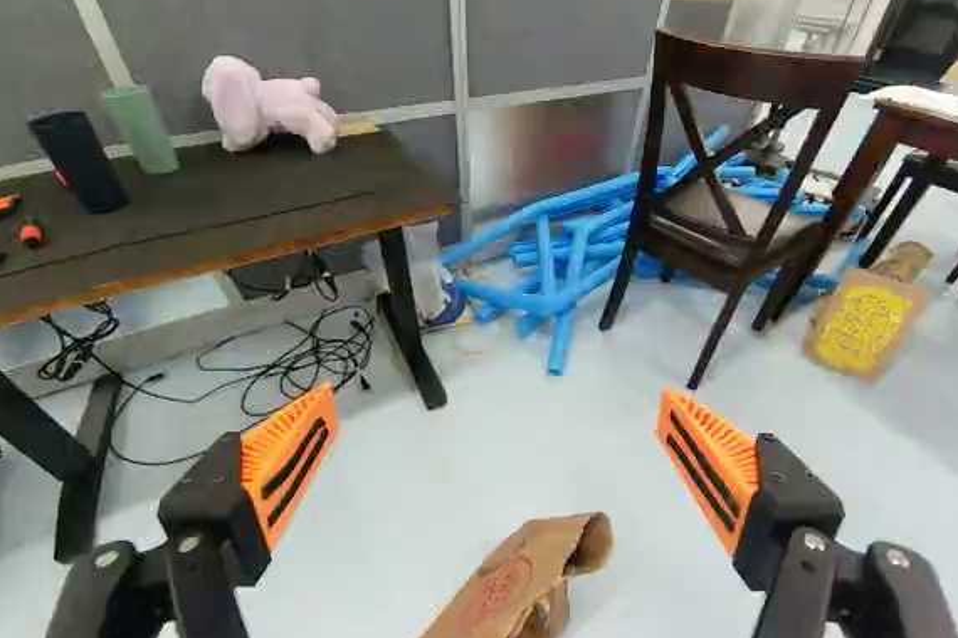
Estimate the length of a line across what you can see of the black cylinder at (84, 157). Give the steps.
Physical span ≈ 7.7 cm
Opposite edges: (61, 172), (101, 148)
Span in pixels = √((101 − 61)² + (172 − 148)²) = 47 px
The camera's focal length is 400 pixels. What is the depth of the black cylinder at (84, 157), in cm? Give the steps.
Distance = focal length × physical span / span in pixels = 400 × 7.7 / 47 = 65.5 cm
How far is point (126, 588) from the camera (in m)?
0.10
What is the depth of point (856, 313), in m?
1.25
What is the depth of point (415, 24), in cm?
104.1
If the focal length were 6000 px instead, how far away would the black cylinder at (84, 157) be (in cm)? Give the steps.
Distance = focal length × physical span / span in pixels = 6000 × 7.7 / 47 = 983.0 cm
